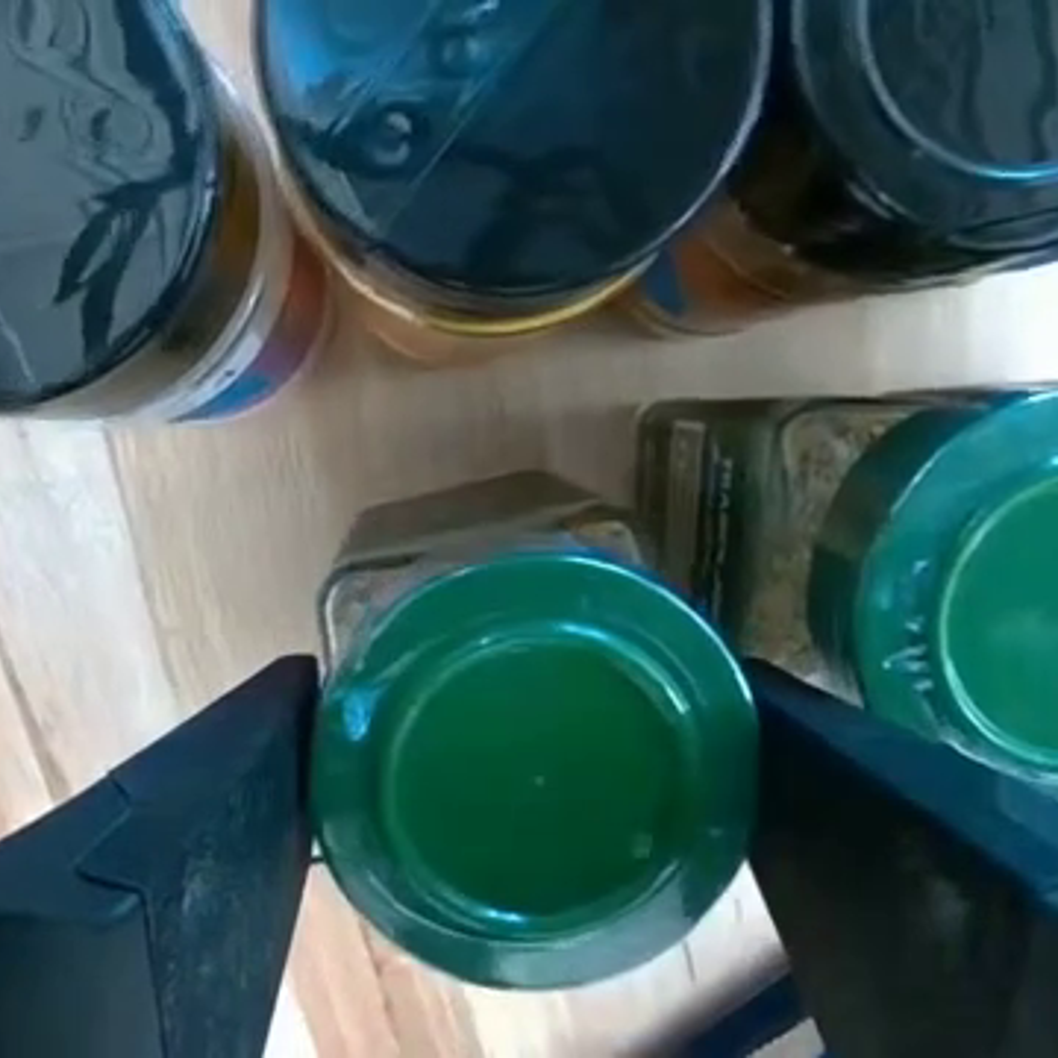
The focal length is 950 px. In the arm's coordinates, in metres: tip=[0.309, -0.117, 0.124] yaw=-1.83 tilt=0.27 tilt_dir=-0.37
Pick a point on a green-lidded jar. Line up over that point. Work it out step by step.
Green-lidded jar: pixel (536, 768)
Going straight down, the gripper lands at: (527, 696)
Gap right in the image: about -0.002 m
Gap up in the image: about -0.001 m
Image right, in the arm's axes = (cos(yaw), sin(yaw)) = (cos(-1.83), sin(-1.83)) = (-0.256, -0.967)
Image up, in the arm's axes = (-sin(yaw), cos(yaw)) = (0.967, -0.256)
Move = gap right * image right + gap up * image up = -0.002 * (-0.256, -0.967) + (-0.001) * (0.967, -0.256) = (0.000, 0.002) m
Target = tip + move = (0.309, -0.117) + (0.000, 0.002) = (0.309, -0.115) m
Length of the move = sqrt(0.000^2 + 0.002^2) = 0.002 m
Lined up to begin with (within 0.02 m)? 0.002 < 0.02, so yes
